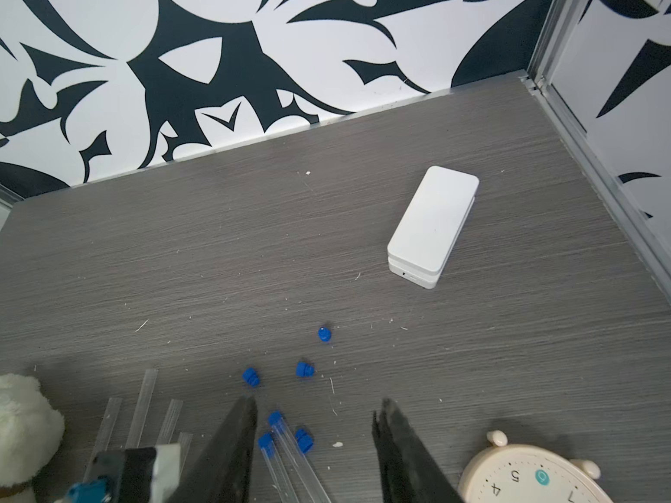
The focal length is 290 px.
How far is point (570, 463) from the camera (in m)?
0.253
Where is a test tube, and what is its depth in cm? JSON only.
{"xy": [291, 449], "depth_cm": 33.5}
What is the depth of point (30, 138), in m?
0.597
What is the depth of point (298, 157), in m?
0.565
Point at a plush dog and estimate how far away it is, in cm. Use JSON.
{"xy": [2, 436], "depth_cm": 32.3}
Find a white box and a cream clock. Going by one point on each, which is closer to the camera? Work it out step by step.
White box: pixel (421, 244), depth: about 35.5 cm
Cream clock: pixel (514, 473), depth: about 25.7 cm
Comparison: 25.7 < 35.5
Closer: cream clock
